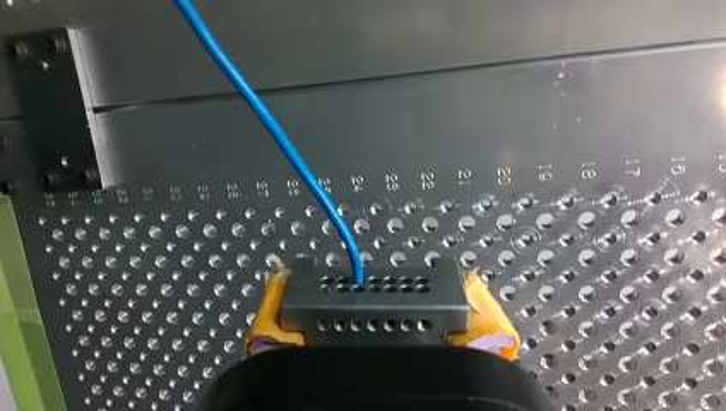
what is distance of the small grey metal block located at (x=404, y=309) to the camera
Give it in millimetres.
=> ~107 millimetres
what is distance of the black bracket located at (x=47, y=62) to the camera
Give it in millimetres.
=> ~319 millimetres
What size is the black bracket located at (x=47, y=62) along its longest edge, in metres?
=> ~0.099 metres
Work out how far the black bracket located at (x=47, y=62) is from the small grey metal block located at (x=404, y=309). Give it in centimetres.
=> ~31.7 centimetres
